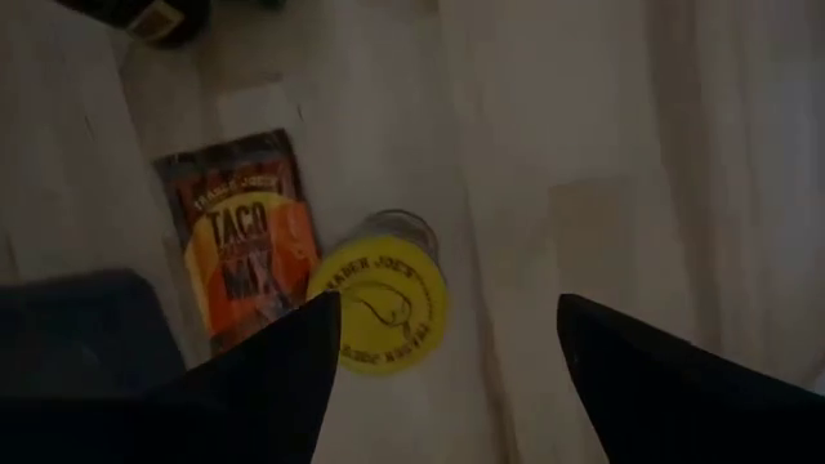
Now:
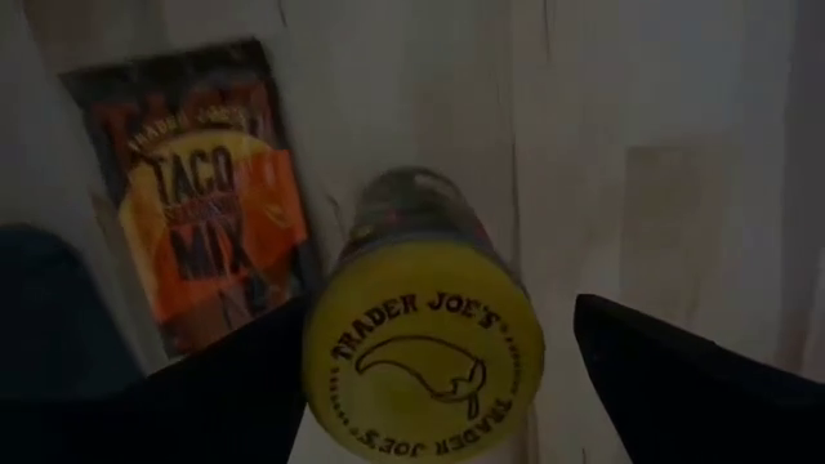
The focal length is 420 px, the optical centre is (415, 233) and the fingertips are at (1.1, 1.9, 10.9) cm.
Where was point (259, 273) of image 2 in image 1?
[284, 294]
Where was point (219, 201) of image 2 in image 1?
[256, 241]
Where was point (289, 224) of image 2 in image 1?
[305, 256]
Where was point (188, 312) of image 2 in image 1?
[231, 325]
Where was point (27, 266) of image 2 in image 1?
[121, 294]
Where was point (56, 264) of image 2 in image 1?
[137, 296]
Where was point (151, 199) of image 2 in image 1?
[208, 242]
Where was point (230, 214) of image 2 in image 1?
[263, 251]
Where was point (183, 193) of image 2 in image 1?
[231, 237]
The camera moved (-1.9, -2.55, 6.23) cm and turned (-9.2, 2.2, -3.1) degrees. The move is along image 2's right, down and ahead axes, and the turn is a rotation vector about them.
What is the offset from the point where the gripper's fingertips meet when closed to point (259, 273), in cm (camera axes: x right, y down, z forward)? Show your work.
In image 1: (284, 294)
Lens distortion: small
With the camera's turn undone = (284, 294) rotated by (9.2, -2.2, 3.1) degrees = (266, 219)
Parallax in y = 219 − 273 = -54 px
Pixels from centre = 219 − 233 = -14 px
Depth = (focal length × move down − pixels from centre × move ahead) / parallax = (420 × (-2.55) − (-14) × 6.23) / (-54) = (-1071 − (-87.22)) / (-54) = -983.78 / (-54) = 18.2 cm
Right of the camera = (x − centre x) × depth / focal length = (259 − 415) × 18.2 / 420 = -6.8 cm
Down from the camera = (y − centre y) × depth / focal length = (273 − 233) × 18.2 / 420 = 1.7 cm
From the fingertips = (right, down, depth) − fingertips = (-6.8, 1.7, 18.2) − (1.1, 1.9, 10.9) = (-7.9, -0.2, 7.3) cm
Is that point where the fingertips would close? no
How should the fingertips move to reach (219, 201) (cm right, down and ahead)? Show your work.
In image 1: (256, 241)
Lens distortion: small
With the camera's turn undone = (256, 241) rotated by (9.2, -2.2, 3.1) degrees = (237, 163)
Parallax in y = 163 − 201 = -38 px
Pixels from centre = 163 − 233 = -70 px
Depth = (focal length × move down − pixels from centre × move ahead) / parallax = (420 × (-2.55) − (-70) × 6.23) / (-38) = (-1071 − (-436.1)) / (-38) = -634.9 / (-38) = 16.7 cm
Right of the camera = (x − centre x) × depth / focal length = (219 − 415) × 16.7 / 420 = -7.8 cm
Down from the camera = (y − centre y) × depth / focal length = (201 − 233) × 16.7 / 420 = -1.3 cm
From the fingertips = (right, down, depth) − fingertips = (-7.8, -1.3, 16.7) − (1.1, 1.9, 10.9) = (-8.9, -3.2, 5.8) cm
Is that point where the fingertips would close? no
